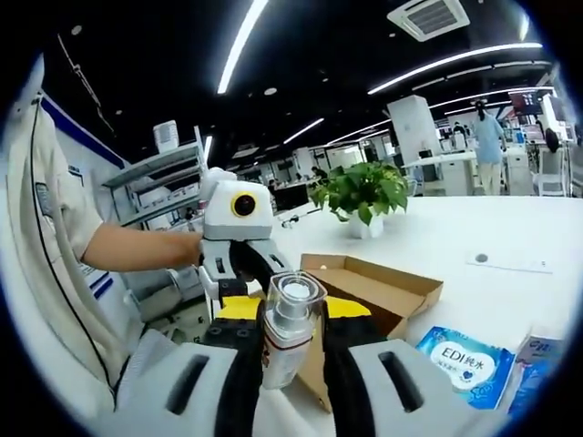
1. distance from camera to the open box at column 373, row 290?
Depth: 13in.
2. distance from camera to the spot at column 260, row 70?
Depth: 86in.
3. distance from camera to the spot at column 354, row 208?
Depth: 26in.
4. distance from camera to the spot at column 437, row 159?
Depth: 96in.
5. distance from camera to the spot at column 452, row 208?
Depth: 25in.
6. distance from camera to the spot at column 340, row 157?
Depth: 215in.
